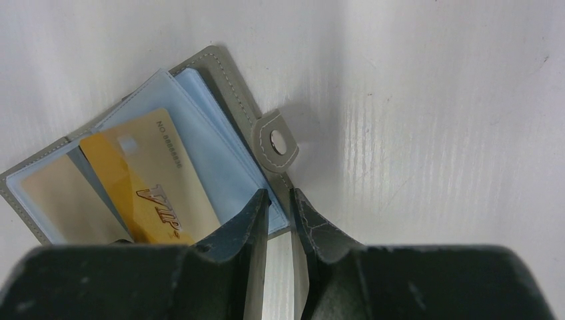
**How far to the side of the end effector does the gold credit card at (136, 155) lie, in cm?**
Left: 7.4 centimeters.

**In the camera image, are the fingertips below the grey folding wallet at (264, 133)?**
Yes.

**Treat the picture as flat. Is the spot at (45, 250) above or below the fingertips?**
Below.

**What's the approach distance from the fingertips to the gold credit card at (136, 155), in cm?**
1.5 centimeters.

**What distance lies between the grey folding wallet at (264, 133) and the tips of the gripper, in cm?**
3.2 centimeters.

